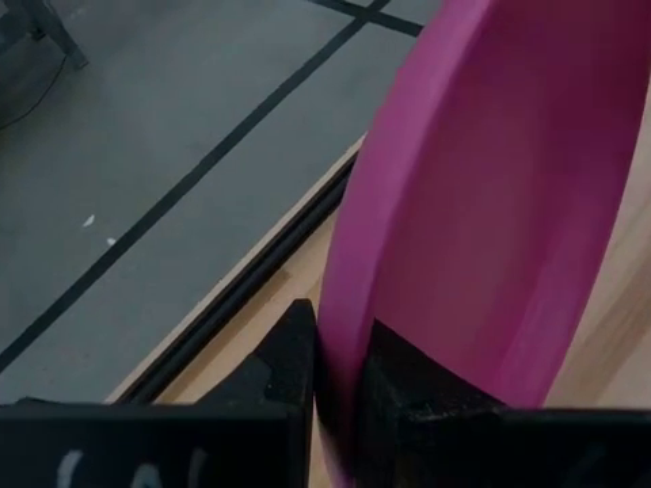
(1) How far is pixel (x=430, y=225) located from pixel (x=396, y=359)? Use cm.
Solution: 5.9 cm
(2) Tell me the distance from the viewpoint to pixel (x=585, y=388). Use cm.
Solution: 34.3 cm
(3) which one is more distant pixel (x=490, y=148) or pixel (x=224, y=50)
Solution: Pixel (x=224, y=50)
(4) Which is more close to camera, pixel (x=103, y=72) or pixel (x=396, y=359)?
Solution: Pixel (x=396, y=359)
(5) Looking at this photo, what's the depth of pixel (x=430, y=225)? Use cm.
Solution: 12.6 cm
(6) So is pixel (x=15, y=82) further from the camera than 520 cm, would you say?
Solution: No
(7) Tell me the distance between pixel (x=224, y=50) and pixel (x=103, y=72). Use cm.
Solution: 70.6 cm
